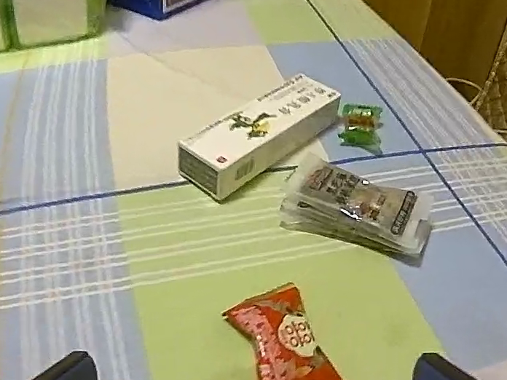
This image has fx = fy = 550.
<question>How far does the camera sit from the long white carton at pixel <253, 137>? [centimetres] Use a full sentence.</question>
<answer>From the viewpoint of this photo, the long white carton at pixel <253, 137> is 34.2 cm away.</answer>
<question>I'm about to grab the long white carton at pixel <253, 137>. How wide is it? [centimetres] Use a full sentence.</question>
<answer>Width-wise, the long white carton at pixel <253, 137> comes in at 4.3 cm.</answer>
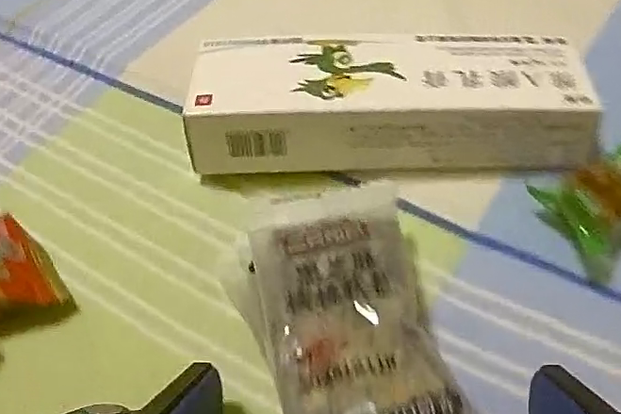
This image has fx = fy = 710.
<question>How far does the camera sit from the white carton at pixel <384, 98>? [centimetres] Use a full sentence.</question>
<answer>From the viewpoint of this photo, the white carton at pixel <384, 98> is 20.6 cm away.</answer>
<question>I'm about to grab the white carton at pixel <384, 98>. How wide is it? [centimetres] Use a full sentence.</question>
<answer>Width-wise, the white carton at pixel <384, 98> comes in at 4.4 cm.</answer>
